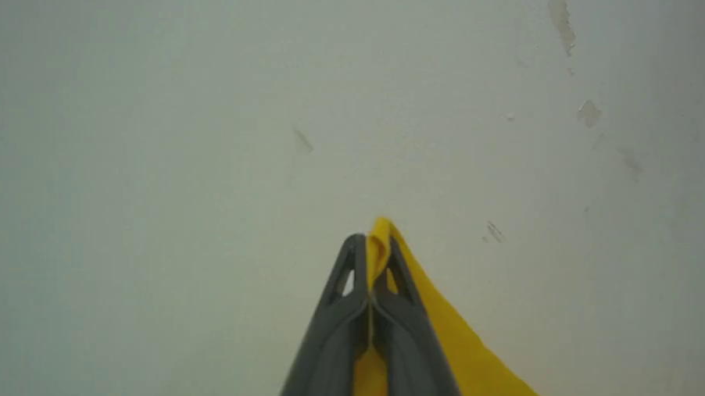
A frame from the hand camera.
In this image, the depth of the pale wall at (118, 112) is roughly 18.5cm.
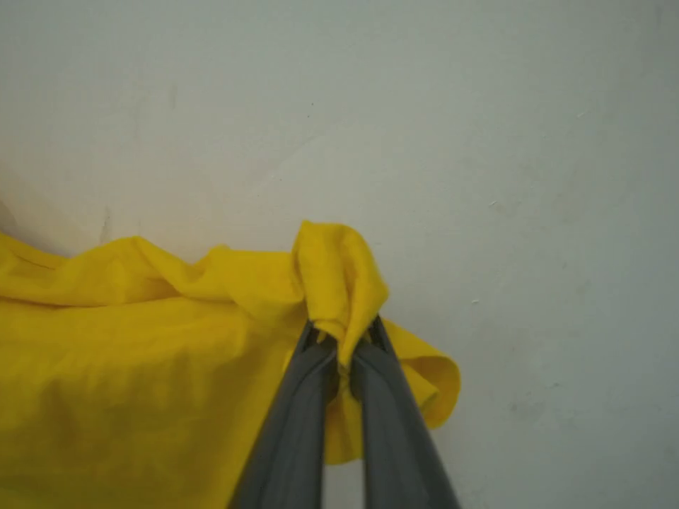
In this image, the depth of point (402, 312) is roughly 20.0cm.
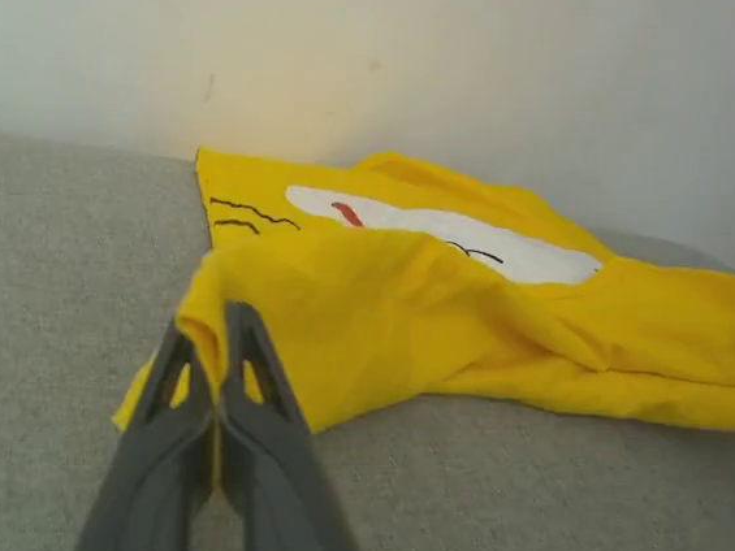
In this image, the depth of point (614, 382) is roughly 32.4cm.
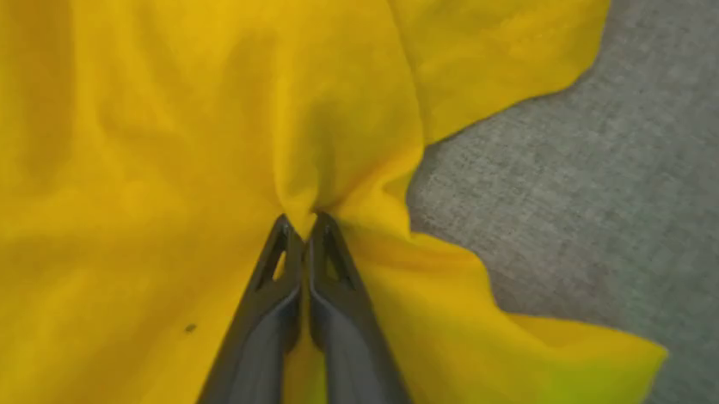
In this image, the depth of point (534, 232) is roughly 10.0cm.
